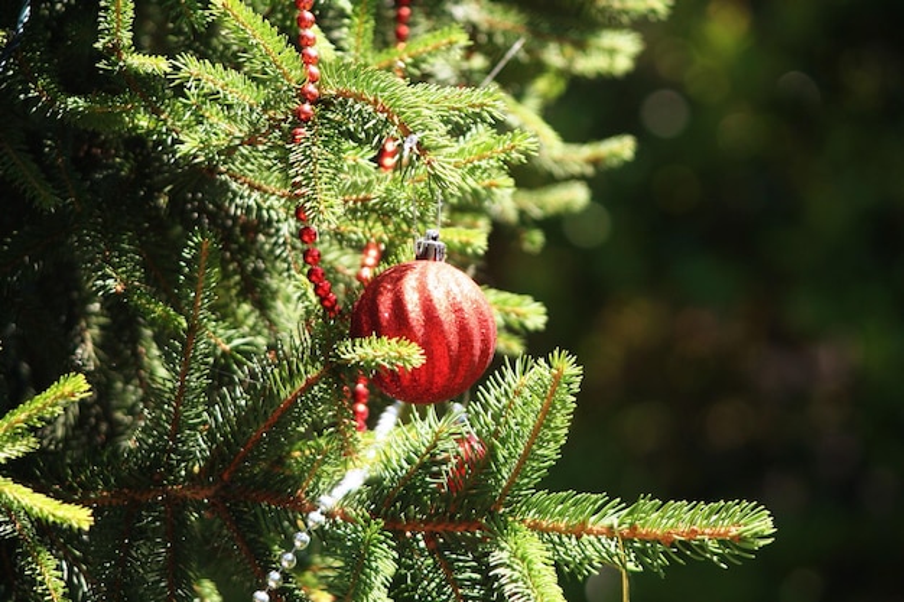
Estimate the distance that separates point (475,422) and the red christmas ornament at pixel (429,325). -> Roughly 49 millimetres.
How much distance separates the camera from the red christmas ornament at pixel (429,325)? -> Depth: 645 millimetres.
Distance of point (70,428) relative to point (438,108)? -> 269 millimetres or so.
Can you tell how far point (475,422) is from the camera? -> 659 millimetres or so.
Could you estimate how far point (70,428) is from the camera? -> 756 millimetres.
